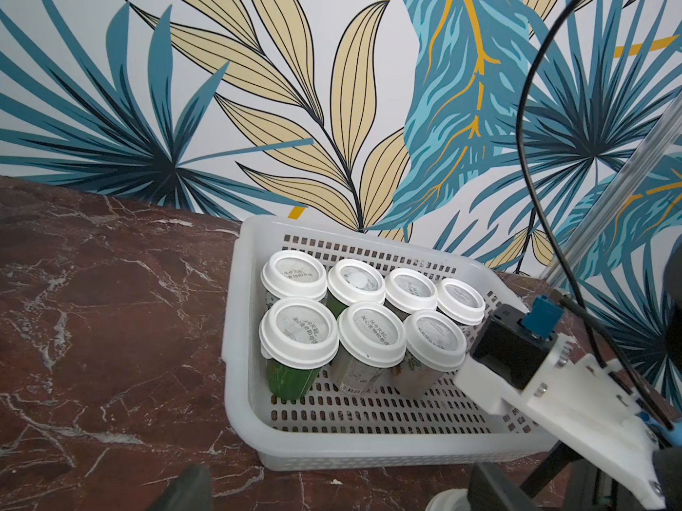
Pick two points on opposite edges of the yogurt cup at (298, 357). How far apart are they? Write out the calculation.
Physical span ≈ 9.0 cm
Edge pixels: (298, 298), (298, 398)
Apparent span = 398 - 298 = 100 px
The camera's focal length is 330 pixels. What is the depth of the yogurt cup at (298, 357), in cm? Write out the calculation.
Depth = focal length * physical span / apparent span = 330 * 9.0 / 100 = 29.7 cm
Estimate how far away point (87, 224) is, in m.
0.431
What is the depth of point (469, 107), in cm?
57.4
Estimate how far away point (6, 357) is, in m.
0.276
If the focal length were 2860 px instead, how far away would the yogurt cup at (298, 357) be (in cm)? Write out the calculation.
Depth = focal length * physical span / apparent span = 2860 * 9.0 / 100 = 257.4 cm
